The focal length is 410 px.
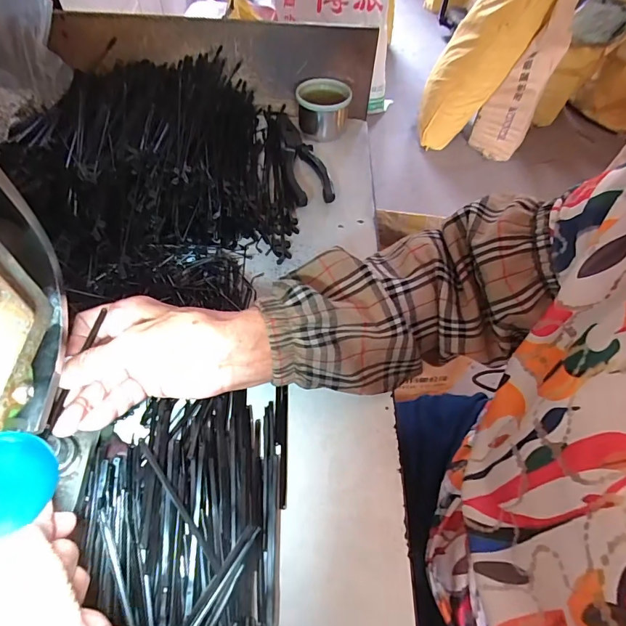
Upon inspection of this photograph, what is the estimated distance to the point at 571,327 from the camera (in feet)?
0.886

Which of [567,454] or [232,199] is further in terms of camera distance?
[232,199]

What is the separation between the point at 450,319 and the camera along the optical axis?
305mm

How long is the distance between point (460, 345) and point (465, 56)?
1.764 metres

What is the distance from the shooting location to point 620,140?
6.703ft

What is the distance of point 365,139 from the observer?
1.821 feet

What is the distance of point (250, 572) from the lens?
0.265m

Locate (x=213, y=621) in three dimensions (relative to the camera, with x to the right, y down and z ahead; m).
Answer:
(-0.058, 0.179, 0.237)

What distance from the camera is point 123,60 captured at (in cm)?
53.3

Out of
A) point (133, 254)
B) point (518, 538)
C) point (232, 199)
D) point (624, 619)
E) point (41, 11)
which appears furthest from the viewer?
point (41, 11)

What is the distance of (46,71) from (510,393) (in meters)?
0.620

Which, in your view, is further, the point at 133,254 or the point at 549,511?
the point at 133,254

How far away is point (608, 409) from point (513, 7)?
179.4 centimetres

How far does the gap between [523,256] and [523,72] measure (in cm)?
171.8

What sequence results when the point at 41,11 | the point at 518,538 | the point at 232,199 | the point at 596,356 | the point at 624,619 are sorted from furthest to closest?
the point at 41,11
the point at 232,199
the point at 518,538
the point at 596,356
the point at 624,619

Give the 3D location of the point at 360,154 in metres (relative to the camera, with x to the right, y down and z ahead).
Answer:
(0.062, -0.207, 0.532)

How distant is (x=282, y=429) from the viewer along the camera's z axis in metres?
0.320

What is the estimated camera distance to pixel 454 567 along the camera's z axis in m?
0.325

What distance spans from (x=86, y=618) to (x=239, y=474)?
0.122m

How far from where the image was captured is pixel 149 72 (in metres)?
0.505

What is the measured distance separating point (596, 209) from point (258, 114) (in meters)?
0.452

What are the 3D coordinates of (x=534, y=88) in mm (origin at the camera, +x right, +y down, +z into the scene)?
(865, -879, 1592)

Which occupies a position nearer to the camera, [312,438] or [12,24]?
[312,438]
